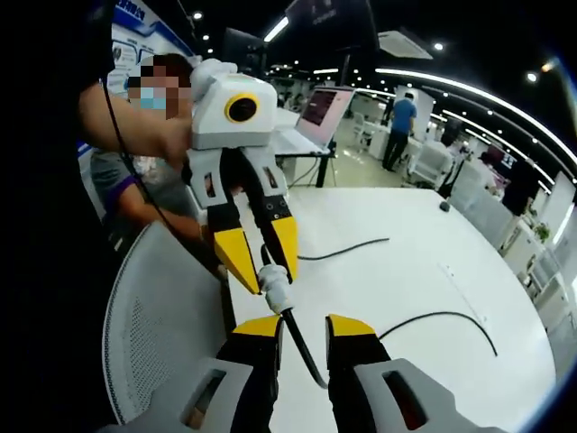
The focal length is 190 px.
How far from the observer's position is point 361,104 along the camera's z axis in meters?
4.767

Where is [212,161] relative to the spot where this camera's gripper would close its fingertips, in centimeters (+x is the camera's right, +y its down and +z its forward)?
(-7.6, -11.6, 2.1)

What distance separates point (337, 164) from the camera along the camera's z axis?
314.1 centimetres

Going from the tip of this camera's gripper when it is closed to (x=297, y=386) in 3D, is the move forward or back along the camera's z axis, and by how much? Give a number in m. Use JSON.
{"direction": "forward", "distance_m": 0.090}

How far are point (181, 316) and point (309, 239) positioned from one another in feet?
1.143

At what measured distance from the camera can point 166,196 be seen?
0.528m

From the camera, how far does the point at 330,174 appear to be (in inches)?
110.86

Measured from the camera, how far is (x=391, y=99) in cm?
436.3

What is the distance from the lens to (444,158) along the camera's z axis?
6.510 ft

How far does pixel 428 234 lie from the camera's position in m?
0.596

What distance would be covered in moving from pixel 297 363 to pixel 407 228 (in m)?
0.563

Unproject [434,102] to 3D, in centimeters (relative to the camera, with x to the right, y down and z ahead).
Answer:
(433.6, -383.8, 389.1)

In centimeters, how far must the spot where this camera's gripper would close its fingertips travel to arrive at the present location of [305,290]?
25.2

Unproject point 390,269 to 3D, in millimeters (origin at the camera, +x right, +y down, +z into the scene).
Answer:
(243, 116, 440)

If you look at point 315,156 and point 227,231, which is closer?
point 227,231

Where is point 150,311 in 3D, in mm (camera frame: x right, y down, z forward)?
(-190, 113, 174)

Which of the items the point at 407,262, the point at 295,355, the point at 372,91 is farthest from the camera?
the point at 372,91

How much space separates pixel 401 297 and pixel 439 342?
15.6 centimetres

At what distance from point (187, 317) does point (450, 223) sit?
3.401 feet

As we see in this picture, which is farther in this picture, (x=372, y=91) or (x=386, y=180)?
(x=372, y=91)

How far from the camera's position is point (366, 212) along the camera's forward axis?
2.087 feet

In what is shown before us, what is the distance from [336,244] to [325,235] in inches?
1.55

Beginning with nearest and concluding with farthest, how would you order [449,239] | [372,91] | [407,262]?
[407,262], [449,239], [372,91]

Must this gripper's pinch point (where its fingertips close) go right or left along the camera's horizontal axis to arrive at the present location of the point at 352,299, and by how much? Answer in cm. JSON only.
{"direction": "right", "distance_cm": 11.1}

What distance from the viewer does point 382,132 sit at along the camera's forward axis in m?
3.366

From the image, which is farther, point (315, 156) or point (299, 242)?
point (315, 156)

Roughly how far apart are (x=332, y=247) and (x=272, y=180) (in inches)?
13.42
